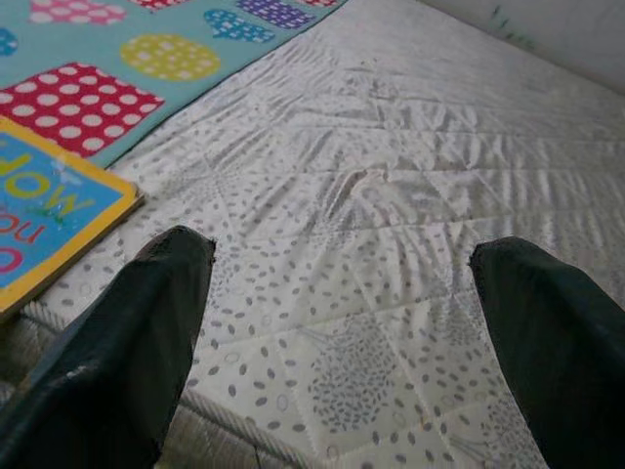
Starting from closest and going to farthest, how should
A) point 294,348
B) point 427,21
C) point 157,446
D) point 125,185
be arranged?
point 157,446, point 294,348, point 125,185, point 427,21

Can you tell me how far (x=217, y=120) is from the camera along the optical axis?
0.487m

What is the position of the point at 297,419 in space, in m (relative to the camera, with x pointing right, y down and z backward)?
(-0.010, 0.129, -0.276)

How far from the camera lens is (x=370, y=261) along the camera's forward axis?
0.399 metres

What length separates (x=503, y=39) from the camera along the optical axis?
1.180 m

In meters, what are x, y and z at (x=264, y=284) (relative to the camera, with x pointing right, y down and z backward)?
(-0.041, 0.045, -0.344)

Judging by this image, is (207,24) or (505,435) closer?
(505,435)

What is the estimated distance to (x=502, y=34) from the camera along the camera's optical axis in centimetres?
117.7

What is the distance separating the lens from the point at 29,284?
277 millimetres

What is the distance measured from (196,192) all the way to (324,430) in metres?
0.246

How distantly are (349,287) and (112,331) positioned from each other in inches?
12.58

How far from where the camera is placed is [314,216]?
0.421 meters

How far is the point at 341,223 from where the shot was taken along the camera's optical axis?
42.5cm

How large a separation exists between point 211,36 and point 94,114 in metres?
0.281

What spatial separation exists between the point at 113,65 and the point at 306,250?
0.353 meters

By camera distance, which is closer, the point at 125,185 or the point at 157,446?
the point at 157,446

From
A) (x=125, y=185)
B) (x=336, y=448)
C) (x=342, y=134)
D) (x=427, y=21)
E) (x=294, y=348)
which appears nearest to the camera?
(x=336, y=448)

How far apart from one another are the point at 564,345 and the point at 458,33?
3.938 ft

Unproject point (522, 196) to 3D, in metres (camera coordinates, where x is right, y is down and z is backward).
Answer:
(0.304, -0.051, -0.574)

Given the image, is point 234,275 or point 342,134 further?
point 342,134

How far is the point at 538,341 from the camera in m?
0.074

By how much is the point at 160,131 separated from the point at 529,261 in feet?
1.442

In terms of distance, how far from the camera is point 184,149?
0.435 m
